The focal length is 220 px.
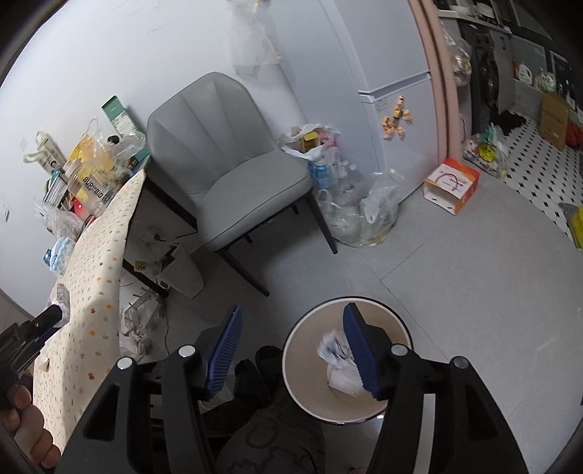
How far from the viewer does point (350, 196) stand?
948 mm

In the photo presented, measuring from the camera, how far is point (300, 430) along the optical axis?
275 millimetres

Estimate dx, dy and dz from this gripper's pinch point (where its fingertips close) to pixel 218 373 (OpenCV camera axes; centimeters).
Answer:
(-2.9, 1.0, -5.7)

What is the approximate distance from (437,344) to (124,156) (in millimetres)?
1216

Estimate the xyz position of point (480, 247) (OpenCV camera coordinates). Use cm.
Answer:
(80.1, -1.0, 69.7)

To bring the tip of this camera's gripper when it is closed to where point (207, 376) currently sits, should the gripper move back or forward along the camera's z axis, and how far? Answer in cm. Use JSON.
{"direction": "back", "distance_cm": 6.4}

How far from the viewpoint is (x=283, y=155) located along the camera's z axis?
81.1cm

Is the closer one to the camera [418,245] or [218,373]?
[218,373]

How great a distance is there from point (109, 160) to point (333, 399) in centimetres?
92.9

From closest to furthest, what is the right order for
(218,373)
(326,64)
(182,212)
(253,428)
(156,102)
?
(218,373), (253,428), (326,64), (156,102), (182,212)

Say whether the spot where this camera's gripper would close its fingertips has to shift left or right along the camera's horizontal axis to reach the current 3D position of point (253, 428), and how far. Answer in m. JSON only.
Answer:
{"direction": "left", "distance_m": 0.057}

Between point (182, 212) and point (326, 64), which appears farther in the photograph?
point (182, 212)

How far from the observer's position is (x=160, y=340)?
1.119 meters

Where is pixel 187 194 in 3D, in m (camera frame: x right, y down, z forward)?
(-0.445, -0.239, 0.863)

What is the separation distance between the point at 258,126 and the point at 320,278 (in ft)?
2.273

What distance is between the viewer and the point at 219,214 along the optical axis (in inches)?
29.39

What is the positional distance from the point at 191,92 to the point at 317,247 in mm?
935

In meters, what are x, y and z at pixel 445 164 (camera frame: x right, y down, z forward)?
(0.779, -0.431, 0.878)

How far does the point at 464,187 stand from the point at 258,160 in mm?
934

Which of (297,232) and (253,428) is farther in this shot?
(297,232)

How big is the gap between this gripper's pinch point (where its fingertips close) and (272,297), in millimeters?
884

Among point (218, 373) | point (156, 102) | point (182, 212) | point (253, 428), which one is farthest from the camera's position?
point (182, 212)

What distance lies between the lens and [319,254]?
102.2cm

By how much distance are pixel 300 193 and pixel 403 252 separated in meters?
0.503

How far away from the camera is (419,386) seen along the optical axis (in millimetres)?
53

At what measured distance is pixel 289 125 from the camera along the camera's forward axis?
42.29 inches

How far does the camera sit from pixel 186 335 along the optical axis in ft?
3.487
